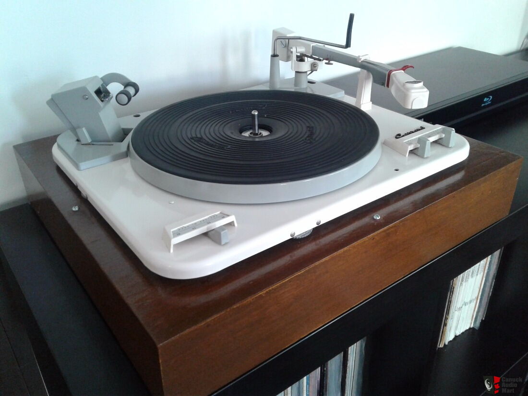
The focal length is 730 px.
the white turntable chassis @ 243,220 long side = 35.6 cm
physical length of the turntable @ 244,157 = 41.6 cm
distance the white turntable chassis @ 243,220 to the turntable @ 244,157 = 8.3 cm
the white turntable chassis @ 243,220 depth estimate = 70.1 cm
